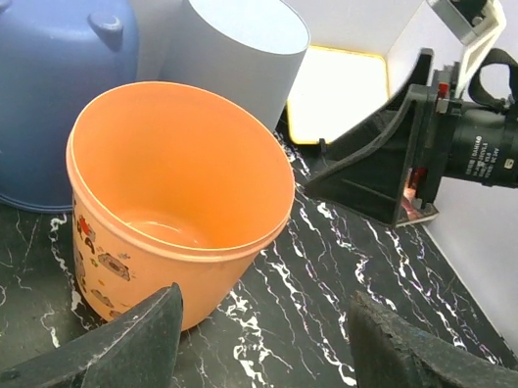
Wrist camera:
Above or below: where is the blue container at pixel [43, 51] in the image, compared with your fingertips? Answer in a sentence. In the image, the blue container at pixel [43, 51] is above the fingertips.
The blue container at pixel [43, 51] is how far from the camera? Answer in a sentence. The blue container lies at roughly 44.0cm from the camera.
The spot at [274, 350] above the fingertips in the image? No.
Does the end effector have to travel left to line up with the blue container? Yes.
